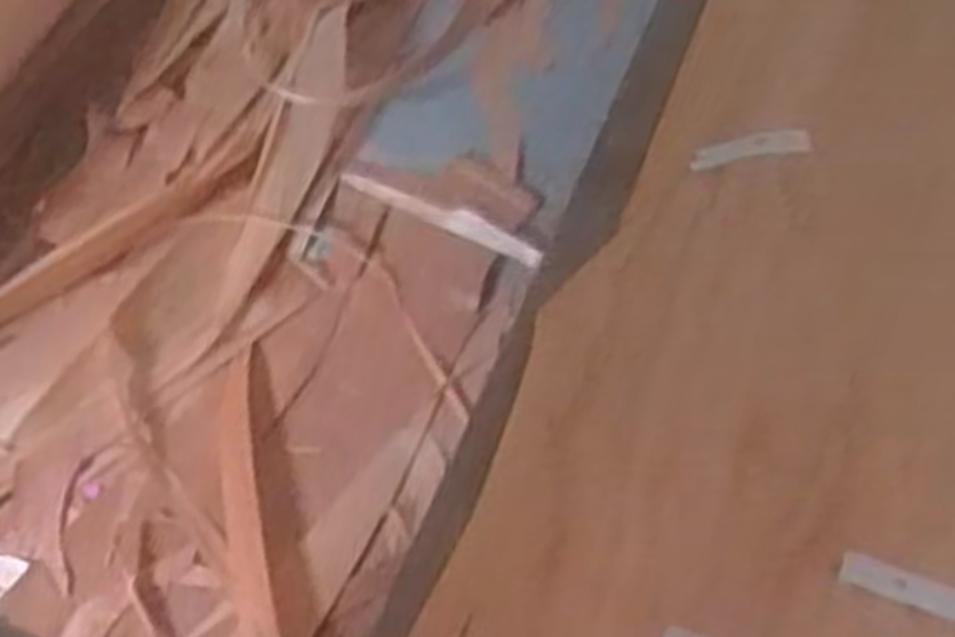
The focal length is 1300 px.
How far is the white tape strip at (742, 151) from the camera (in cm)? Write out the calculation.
Edge pixels: (691, 160), (810, 138)
True span ≈ 5.8 cm
Apparent span = √((810 − 691)² + (160 − 138)²) = 121 px
Depth = focal length × true span ÷ apparent span = 1300 × 5.8 ÷ 121 = 62.3 cm
